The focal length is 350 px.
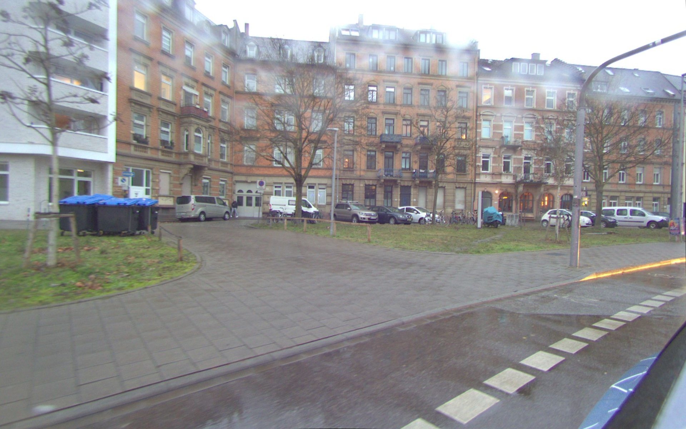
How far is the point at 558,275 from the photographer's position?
8601 mm

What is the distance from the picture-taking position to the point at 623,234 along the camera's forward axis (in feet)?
69.4

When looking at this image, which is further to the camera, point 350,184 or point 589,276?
point 350,184

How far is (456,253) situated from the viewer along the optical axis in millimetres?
10866

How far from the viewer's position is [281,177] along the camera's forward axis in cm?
3714

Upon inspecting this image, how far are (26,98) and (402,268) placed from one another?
7.85m

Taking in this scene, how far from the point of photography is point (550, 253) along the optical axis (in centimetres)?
1200

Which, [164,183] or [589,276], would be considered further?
[164,183]

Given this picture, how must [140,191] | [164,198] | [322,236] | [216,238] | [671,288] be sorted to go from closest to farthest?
[671,288], [216,238], [322,236], [140,191], [164,198]

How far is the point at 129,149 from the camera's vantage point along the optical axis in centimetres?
2547

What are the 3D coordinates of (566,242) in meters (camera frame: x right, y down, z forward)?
(10.05, 1.38, 15.62)

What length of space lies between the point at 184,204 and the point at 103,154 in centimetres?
592

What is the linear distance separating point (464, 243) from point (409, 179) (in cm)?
2511

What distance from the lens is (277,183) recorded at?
122 feet

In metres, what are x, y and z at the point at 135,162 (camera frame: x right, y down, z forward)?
(-14.81, -3.39, 25.88)

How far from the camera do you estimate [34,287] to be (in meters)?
5.67

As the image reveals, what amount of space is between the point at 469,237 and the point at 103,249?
47.7ft

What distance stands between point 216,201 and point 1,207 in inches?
499

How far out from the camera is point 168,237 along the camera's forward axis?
48.0 feet

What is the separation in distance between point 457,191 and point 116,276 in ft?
123

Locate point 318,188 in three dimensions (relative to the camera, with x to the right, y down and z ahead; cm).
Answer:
(-212, -227, 3780)

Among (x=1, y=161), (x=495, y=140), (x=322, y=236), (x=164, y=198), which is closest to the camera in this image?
(x=322, y=236)

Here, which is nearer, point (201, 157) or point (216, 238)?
point (216, 238)
